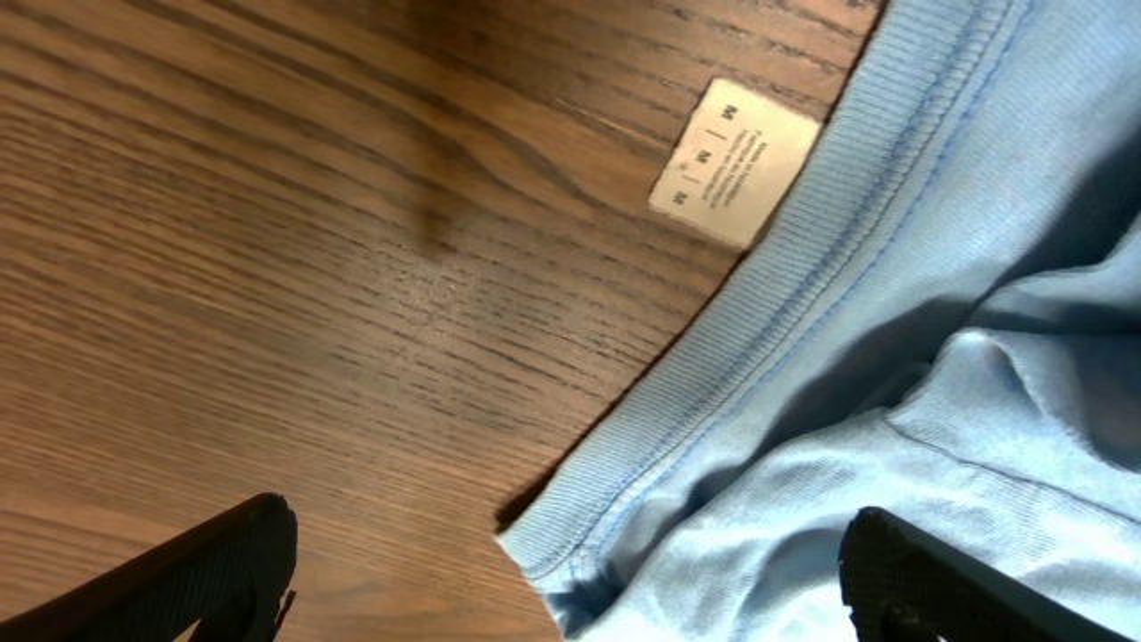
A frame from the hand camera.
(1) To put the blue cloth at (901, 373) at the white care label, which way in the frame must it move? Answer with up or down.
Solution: up
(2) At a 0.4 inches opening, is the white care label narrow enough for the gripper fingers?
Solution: No.
